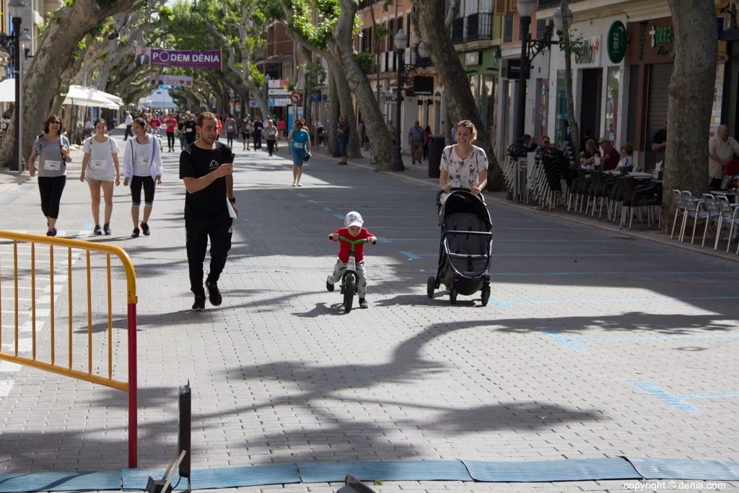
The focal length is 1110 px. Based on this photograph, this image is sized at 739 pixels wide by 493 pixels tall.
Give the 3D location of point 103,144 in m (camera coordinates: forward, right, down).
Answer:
(15.74, -3.76, -1.44)

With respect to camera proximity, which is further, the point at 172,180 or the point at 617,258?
the point at 172,180

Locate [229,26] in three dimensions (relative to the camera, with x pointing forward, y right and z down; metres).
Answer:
(73.88, -9.31, -14.60)

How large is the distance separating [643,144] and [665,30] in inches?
122

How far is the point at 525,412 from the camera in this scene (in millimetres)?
6680

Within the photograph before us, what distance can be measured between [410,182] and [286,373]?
23.7m

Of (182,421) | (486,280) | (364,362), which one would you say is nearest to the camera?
(182,421)

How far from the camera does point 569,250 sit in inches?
617

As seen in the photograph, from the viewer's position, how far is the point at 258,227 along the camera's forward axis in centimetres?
1734

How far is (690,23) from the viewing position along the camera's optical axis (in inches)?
631

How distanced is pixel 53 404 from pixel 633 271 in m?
8.62

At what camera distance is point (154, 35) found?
7706 centimetres

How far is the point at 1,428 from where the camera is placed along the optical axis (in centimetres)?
611

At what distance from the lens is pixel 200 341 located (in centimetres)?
862

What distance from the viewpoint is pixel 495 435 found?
6.16 m

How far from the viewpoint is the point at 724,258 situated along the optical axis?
14.8m

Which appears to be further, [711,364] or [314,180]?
[314,180]

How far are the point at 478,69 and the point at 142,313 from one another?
35128 mm

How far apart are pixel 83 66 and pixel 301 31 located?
15.9m

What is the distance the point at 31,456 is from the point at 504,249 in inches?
415

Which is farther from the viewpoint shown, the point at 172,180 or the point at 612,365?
the point at 172,180

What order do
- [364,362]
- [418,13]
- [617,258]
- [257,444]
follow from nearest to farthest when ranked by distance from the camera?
[257,444], [364,362], [617,258], [418,13]

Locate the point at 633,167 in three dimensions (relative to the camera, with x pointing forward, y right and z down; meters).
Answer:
(22.34, 5.31, -1.58)
